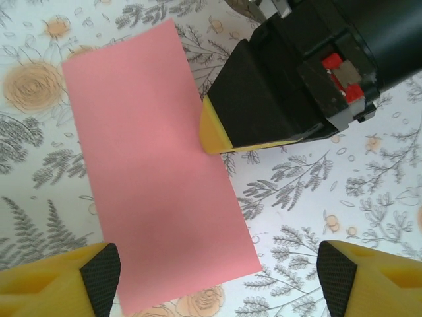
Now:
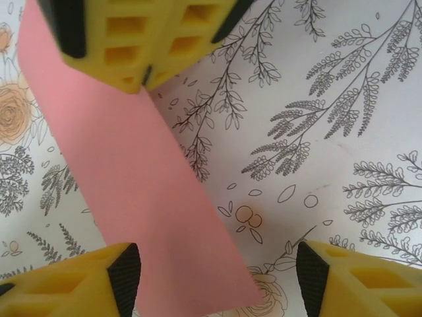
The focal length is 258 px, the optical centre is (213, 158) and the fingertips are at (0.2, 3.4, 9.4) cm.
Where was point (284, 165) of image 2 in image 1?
[246, 213]
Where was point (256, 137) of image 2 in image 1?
[236, 191]
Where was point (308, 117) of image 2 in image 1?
[267, 191]
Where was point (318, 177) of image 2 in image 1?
[263, 226]
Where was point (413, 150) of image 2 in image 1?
[308, 227]
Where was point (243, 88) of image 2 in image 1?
[237, 159]
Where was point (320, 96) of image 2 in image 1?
[275, 182]
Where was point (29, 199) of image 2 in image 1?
[21, 167]
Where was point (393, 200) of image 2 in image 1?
[294, 250]
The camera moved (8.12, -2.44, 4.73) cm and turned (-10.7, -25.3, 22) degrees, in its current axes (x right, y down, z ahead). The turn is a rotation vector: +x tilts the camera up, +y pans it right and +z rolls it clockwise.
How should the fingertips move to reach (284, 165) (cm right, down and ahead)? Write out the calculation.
Match in image 1: (246, 213)
Lens distortion: small
With the camera's turn undone = (246, 213) rotated by (10.7, 25.3, -22) degrees = (386, 126)
Disparity in x = 386 - 284 = 102 px
Pixels from centre = 386 - 213 = 173 px
Depth = (focal length * move right - pixels from centre * move ahead) / disparity = (258 * 8.12 - 173 * 4.73) / 102 = (2094.96 - 818.29) / 102 = 1276.67 / 102 = 12.5 cm
Right of the camera = (x - centre x) * depth / focal length = (284 - 213) * 12.5 / 258 = 3.4 cm
Down from the camera = (y - centre y) * depth / focal length = (165 - 158) * 12.5 / 258 = 0.3 cm
From the fingertips = (right, down, depth) - fingertips = (3.4, 0.3, 12.5) - (0.2, 3.4, 9.4) = (3.2, -3.1, 3.1) cm
Between the fingers? no
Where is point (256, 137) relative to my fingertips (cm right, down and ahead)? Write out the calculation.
Match in image 1: (236, 191)
Lens distortion: small
With the camera's turn undone = (236, 191) rotated by (10.7, 25.3, -22) degrees = (364, 107)
Disparity in x = 364 - 256 = 108 px
Pixels from centre = 364 - 213 = 151 px
Depth = (focal length * move right - pixels from centre * move ahead) / disparity = (258 * 8.12 - 151 * 4.73) / 108 = (2094.96 - 714.23) / 108 = 1380.73 / 108 = 12.8 cm
Right of the camera = (x - centre x) * depth / focal length = (256 - 213) * 12.8 / 258 = 2.1 cm
Down from the camera = (y - centre y) * depth / focal length = (137 - 158) * 12.8 / 258 = -1.0 cm
From the fingertips = (right, down, depth) - fingertips = (2.1, -1.0, 12.8) - (0.2, 3.4, 9.4) = (1.9, -4.4, 3.4) cm
Between the fingers? no
